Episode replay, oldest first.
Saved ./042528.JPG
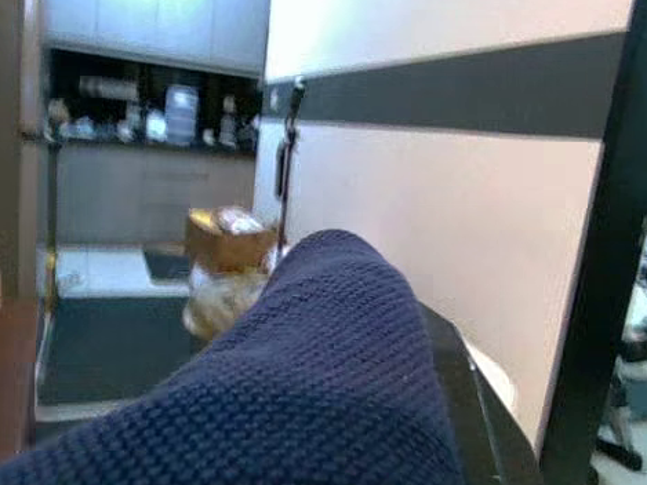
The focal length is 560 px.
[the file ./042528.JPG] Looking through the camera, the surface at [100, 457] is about 68 mm away.
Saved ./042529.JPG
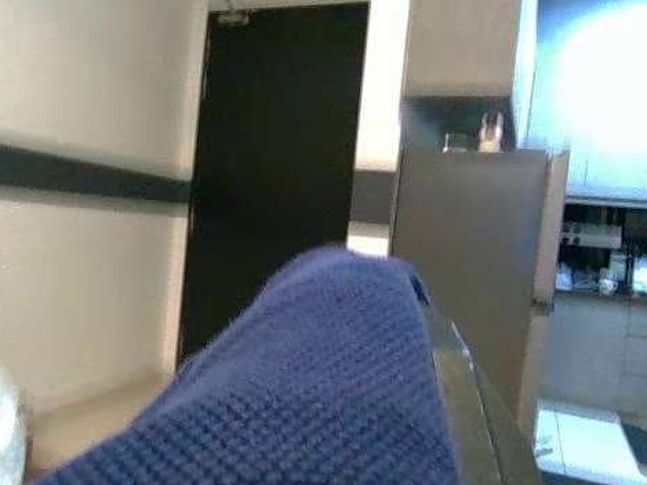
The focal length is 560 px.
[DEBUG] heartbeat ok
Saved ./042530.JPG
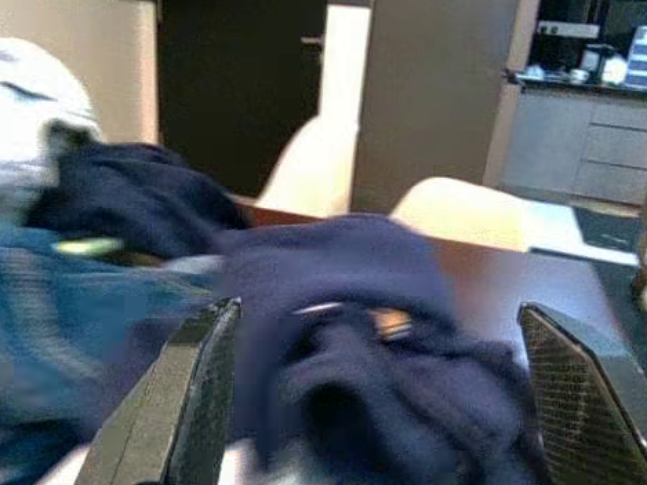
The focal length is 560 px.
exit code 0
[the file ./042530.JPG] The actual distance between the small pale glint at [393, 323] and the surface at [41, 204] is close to 256 mm.
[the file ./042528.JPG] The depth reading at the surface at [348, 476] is 66 mm.
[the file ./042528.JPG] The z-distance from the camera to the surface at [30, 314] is 868 mm.
